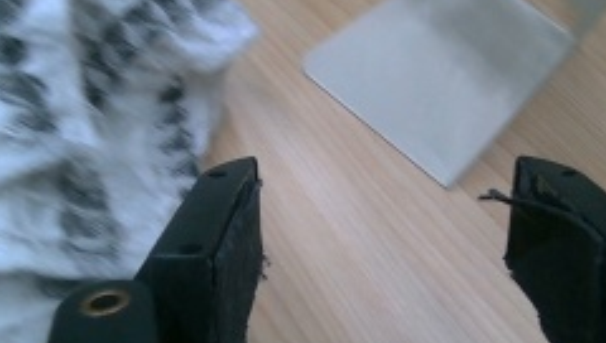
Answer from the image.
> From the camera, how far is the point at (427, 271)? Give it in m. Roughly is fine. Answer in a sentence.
The distance between the camera and the point at (427, 271) comes out to 0.20 meters.
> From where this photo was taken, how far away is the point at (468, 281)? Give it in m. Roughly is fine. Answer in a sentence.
In this image, the depth of the point at (468, 281) is roughly 0.20 meters.
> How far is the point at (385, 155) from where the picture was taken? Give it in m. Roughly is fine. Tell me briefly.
The depth at the point at (385, 155) is 0.22 meters.
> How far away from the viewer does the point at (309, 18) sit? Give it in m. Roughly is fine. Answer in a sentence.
The distance from the camera to the point at (309, 18) is 0.25 meters.
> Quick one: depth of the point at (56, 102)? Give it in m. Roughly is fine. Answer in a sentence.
The point at (56, 102) lies at roughly 0.14 meters from the camera.
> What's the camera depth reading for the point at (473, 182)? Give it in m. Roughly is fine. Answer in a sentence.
The picture puts the point at (473, 182) at a depth of 0.22 meters.
